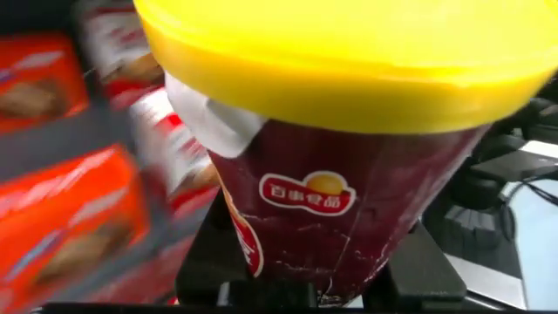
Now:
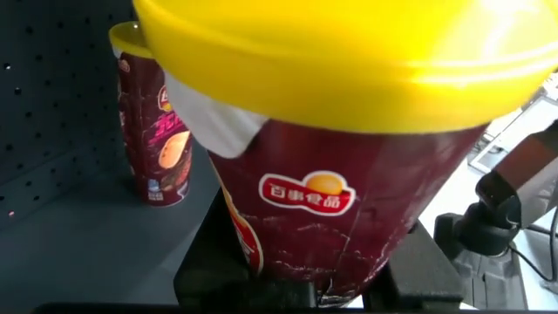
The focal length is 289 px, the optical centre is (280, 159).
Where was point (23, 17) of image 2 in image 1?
out of view
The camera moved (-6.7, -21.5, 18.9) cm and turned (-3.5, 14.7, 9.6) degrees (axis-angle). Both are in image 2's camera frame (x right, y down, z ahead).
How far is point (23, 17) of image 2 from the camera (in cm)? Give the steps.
Same point in image 1: out of view, so can't triangulate
Depth by eye ≈ 23.2 cm
